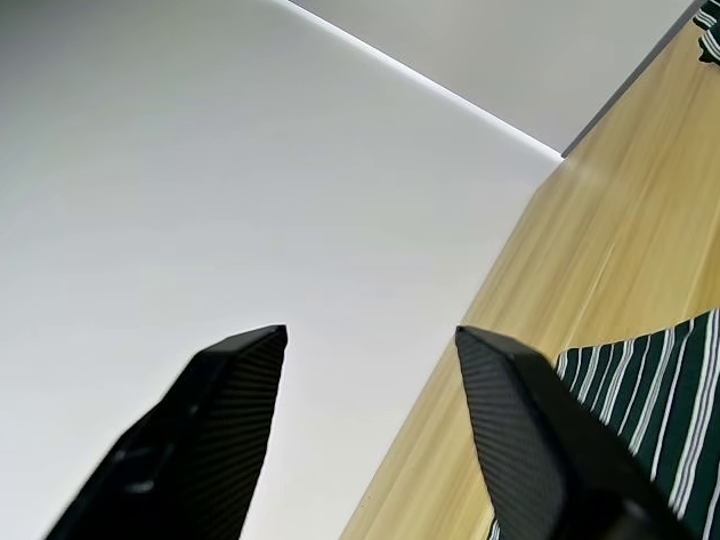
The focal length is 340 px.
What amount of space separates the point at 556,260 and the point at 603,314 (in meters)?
0.183

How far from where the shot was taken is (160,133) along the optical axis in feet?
2.386

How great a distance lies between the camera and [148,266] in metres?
0.622

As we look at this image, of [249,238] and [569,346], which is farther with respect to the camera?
[249,238]

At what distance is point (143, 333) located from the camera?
58.2 centimetres

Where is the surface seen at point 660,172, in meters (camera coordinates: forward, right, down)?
(0.356, 0.307, -0.099)

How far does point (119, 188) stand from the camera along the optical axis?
0.671 meters

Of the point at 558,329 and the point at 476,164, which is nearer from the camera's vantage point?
the point at 558,329

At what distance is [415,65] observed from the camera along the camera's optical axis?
0.885m

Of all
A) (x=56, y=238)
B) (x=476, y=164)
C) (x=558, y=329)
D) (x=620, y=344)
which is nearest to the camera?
(x=620, y=344)

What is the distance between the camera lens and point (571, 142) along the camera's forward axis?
0.815 metres

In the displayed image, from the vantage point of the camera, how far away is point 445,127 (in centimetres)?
83.2

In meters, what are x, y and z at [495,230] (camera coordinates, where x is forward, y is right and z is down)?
(0.760, 0.297, -0.086)

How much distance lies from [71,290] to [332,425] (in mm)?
501

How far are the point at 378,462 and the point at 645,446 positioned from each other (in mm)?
484

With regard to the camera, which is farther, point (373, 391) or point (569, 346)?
point (373, 391)

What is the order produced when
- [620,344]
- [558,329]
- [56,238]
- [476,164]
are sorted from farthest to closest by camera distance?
[476,164]
[56,238]
[558,329]
[620,344]

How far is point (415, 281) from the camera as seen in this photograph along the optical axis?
2.292 ft

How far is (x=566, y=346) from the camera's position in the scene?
334 millimetres

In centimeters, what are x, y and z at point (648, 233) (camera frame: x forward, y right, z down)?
(31.7, 26.5, -3.3)

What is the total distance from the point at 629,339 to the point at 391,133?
2.202ft

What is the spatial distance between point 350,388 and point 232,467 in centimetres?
58.0

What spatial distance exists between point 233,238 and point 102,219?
0.233 metres
